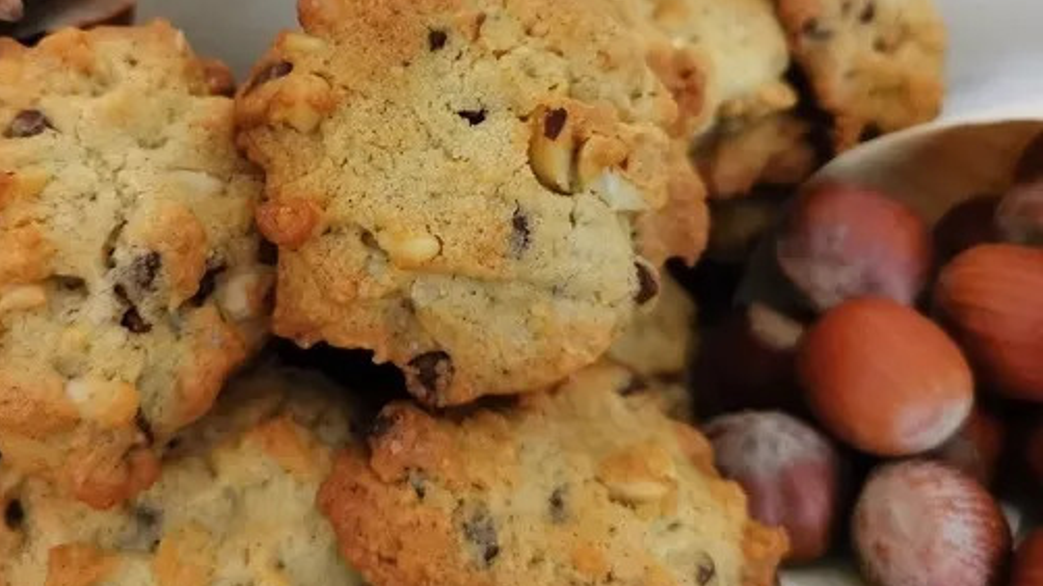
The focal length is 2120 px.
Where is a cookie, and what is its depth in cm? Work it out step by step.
Pixel: (75, 256)
Opposite edges: (42, 472), (113, 28)
Size in the image = sqrt((113 - 42)^2 + (472 - 28)^2) = 450 px
Real size ≈ 5.1 cm
Depth = focal length * real size / size in the image = 2120 * 5.1 / 450 = 24.0 cm
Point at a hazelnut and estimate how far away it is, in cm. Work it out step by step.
Pixel: (884, 377)
Opposite edges: (807, 335), (963, 420)
Size in the image = sqrt((963 - 807)^2 + (420 - 335)^2) = 178 px
Real size ≈ 2.3 cm
Depth = focal length * real size / size in the image = 2120 * 2.3 / 178 = 27.4 cm
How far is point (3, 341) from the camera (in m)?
0.236
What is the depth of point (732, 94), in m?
0.285
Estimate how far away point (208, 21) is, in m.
0.326
